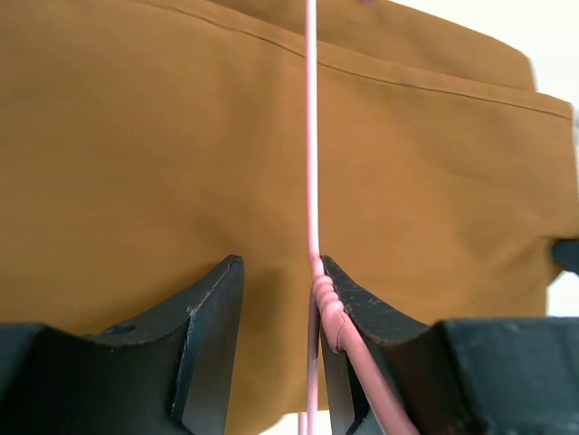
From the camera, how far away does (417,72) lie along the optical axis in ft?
0.755

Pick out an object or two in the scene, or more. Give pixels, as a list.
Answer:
- hanger [312,135]

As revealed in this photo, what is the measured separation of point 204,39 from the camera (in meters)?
0.171

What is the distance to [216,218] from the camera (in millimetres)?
174

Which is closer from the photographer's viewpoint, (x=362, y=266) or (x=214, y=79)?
(x=214, y=79)

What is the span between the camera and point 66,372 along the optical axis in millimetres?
38

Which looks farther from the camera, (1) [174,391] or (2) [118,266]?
(2) [118,266]

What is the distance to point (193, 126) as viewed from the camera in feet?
0.554

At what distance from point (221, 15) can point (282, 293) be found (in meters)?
0.144

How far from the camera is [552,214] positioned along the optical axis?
249mm

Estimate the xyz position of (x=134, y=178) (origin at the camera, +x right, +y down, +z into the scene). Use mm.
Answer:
(-71, -20, 159)

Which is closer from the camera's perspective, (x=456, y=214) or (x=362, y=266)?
(x=362, y=266)

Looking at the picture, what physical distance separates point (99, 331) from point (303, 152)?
0.131 metres

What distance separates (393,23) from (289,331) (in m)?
0.200

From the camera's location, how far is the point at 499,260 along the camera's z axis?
246 mm

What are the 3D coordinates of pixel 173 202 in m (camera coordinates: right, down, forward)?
(-0.056, -0.009, 0.165)

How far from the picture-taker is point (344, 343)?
0.235 ft

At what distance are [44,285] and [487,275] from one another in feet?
0.847
